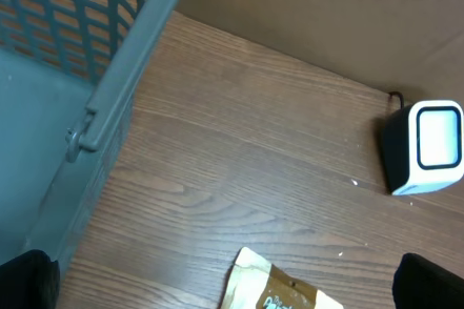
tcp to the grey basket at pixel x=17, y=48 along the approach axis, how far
Close to 35.2 centimetres.
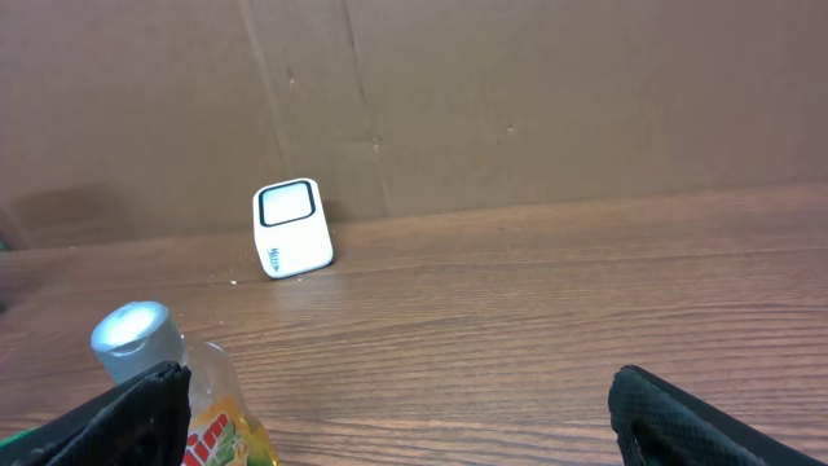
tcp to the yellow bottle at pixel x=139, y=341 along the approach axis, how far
Close to 6.9 centimetres.
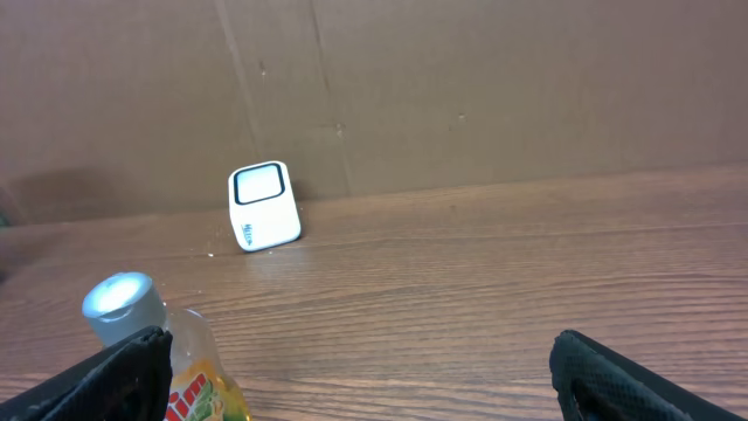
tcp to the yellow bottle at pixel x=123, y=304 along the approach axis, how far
Close to 7.0 centimetres.
